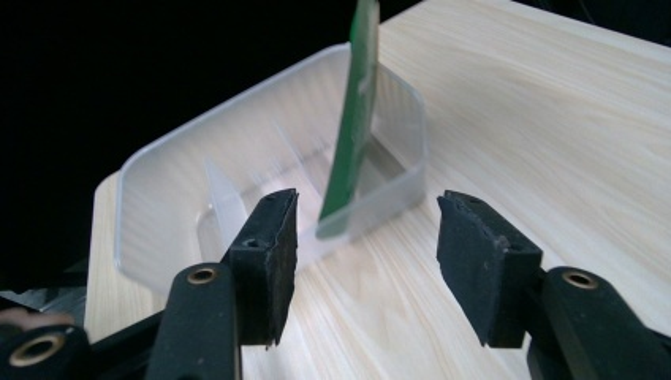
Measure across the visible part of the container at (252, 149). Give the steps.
Actual span ≈ 23.8 cm
Opposite edges: (116, 262), (420, 101)
Span in pixels = √((420 - 116)² + (262 - 101)²) = 344 px
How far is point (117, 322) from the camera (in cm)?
31.4
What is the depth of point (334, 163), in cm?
21.8
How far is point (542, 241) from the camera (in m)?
0.24
